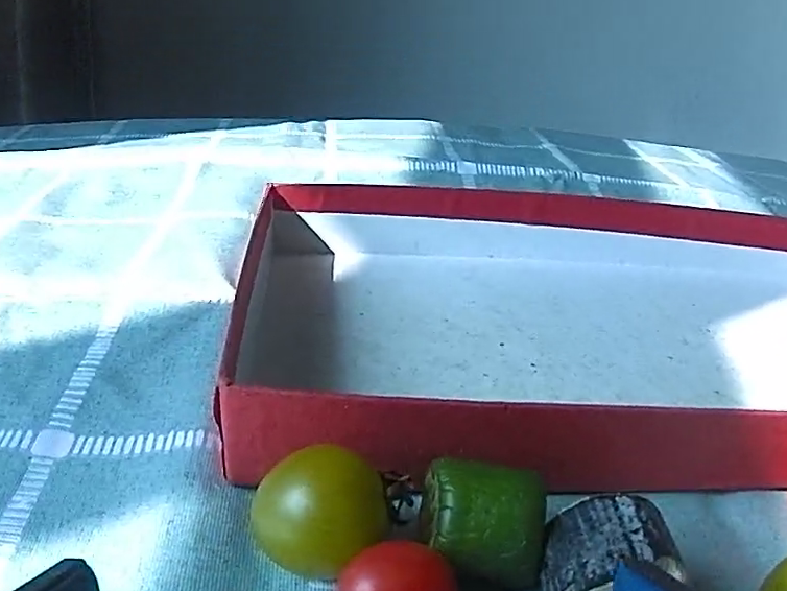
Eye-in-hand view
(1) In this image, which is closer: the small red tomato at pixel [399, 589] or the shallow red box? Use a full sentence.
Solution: Comparing the small red tomato at pixel [399, 589] with the shallow red box, the nearer to the camera is the small red tomato.
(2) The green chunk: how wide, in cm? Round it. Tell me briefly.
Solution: Width-wise, the green chunk comes in at 3 cm.
